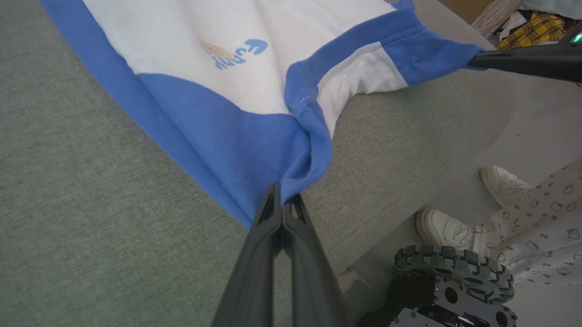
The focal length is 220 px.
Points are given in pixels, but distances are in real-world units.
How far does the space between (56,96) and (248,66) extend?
137mm

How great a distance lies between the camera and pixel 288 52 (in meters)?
0.216

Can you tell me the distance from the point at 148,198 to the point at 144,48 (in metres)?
0.113

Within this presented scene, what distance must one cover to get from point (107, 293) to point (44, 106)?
0.128 metres

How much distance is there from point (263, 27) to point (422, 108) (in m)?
0.202

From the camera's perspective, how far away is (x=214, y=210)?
0.505 ft

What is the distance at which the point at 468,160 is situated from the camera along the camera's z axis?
258 mm

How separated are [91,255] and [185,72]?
0.132 metres

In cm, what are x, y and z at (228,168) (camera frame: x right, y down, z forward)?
(-3.9, -0.3, 14.3)

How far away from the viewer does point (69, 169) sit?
0.437 feet

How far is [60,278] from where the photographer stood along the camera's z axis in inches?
4.63

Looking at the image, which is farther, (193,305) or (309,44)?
(309,44)

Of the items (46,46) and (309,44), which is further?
(309,44)

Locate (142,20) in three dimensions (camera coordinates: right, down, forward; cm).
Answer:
(-11.7, -12.1, 17.1)

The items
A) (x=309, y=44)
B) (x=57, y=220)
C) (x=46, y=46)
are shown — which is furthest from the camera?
(x=309, y=44)

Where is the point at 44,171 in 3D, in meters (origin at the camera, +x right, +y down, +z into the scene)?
(-0.148, -0.001, 0.128)

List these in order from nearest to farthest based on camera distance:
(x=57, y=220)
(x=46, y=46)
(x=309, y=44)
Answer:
(x=57, y=220), (x=46, y=46), (x=309, y=44)

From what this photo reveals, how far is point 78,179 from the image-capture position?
0.438ft

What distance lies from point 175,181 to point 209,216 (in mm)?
33

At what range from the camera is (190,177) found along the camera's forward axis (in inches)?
6.09

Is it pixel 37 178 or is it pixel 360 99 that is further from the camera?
pixel 360 99

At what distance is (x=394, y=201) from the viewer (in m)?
0.206

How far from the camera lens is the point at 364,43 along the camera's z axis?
7.98 inches
